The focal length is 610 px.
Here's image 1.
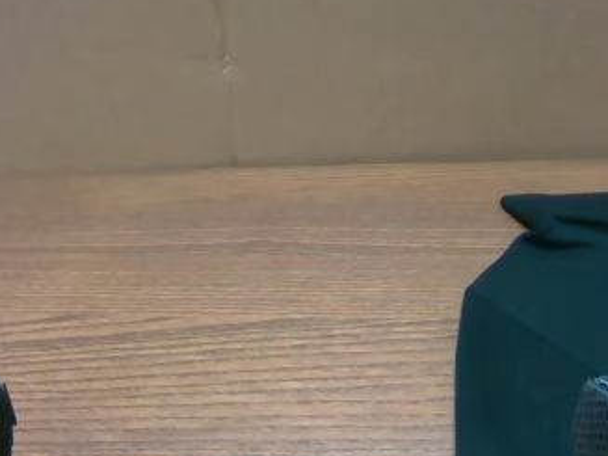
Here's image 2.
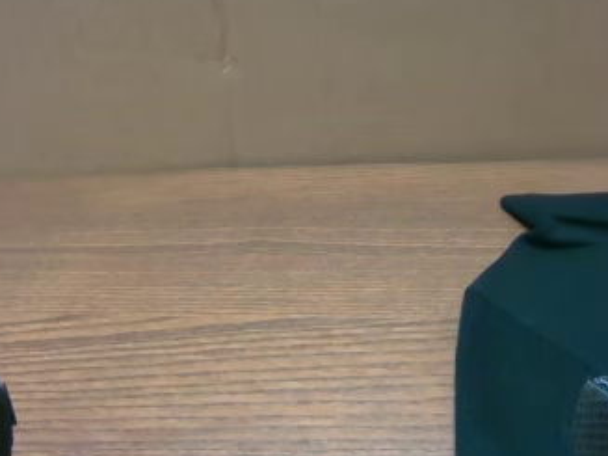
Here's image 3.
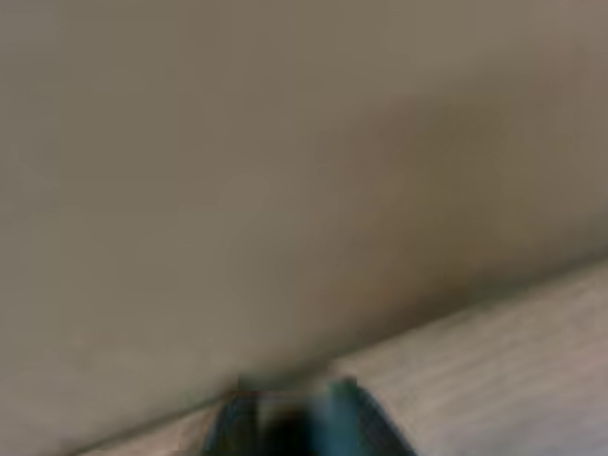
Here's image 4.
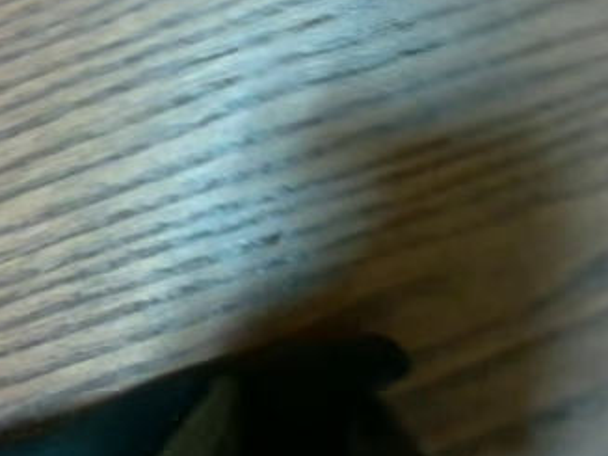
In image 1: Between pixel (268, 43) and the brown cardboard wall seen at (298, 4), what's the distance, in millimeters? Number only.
47

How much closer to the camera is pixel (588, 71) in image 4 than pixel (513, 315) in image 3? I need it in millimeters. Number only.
166

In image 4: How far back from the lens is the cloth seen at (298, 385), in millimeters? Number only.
101

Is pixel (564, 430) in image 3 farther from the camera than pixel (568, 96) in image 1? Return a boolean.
false

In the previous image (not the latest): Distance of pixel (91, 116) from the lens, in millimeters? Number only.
160

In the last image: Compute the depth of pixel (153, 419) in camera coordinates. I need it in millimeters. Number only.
106

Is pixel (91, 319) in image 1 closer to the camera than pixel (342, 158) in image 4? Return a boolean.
false

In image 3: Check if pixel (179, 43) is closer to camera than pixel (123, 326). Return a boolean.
true

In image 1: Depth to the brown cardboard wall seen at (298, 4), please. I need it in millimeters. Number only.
551

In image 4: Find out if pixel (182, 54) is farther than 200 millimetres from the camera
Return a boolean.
false

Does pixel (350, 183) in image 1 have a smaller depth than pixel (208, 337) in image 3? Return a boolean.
false

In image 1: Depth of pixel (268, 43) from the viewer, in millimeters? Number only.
573

